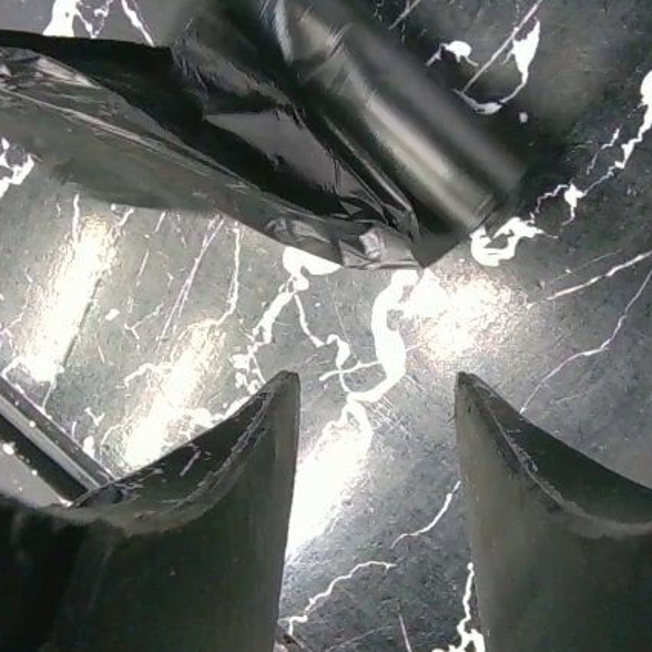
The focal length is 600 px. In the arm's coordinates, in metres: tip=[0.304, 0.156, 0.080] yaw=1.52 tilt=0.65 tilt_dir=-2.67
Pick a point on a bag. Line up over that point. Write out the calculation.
Bag: pixel (286, 120)
Going straight down, the gripper lands at: (454, 306)
Offset right in the image ≈ -0.050 m
Offset up in the image ≈ 0.064 m
Image right, in the arm's axes = (cos(yaw), sin(yaw)) = (cos(1.52), sin(1.52)) = (0.051, 0.999)
Image up, in the arm's axes = (-sin(yaw), cos(yaw)) = (-0.999, 0.051)
Move = offset right * image right + offset up * image up = -0.050 * (0.051, 0.999) + 0.064 * (-0.999, 0.051) = (-0.066, -0.047) m
Target = tip + move = (0.304, 0.156) + (-0.066, -0.047) = (0.238, 0.109) m
Length of the move = sqrt((-0.066)^2 + (-0.047)^2) = 0.081 m
Lined up before moving (within 0.02 m)? 0.081 >= 0.02, so no
